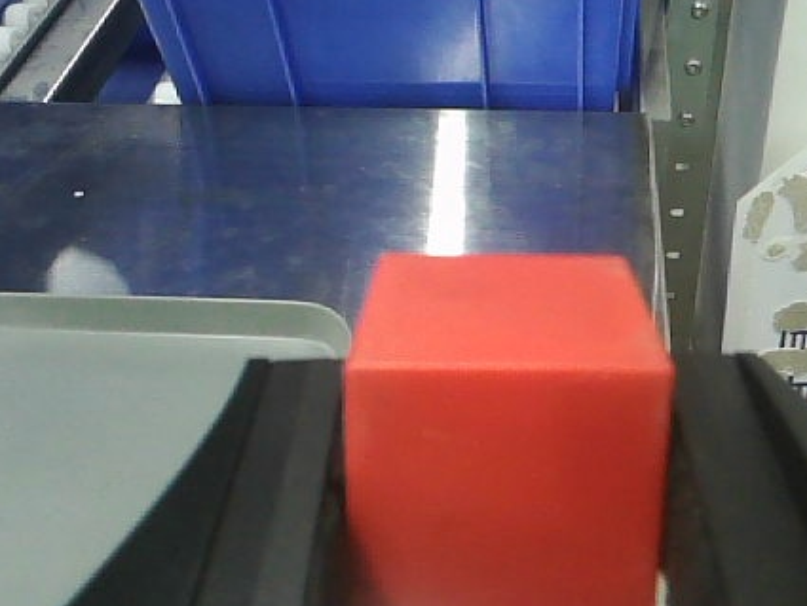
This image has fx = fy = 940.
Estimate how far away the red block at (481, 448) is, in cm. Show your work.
Real size ~ 3.3 cm
Edges: (346, 448), (665, 448)
Apparent size = 665 - 346 = 319 px
Depth = focal length * real size / apparent size = 940 * 3.3 / 319 = 9.7 cm
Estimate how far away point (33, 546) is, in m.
0.368
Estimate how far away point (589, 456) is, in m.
0.095
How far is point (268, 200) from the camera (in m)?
0.558
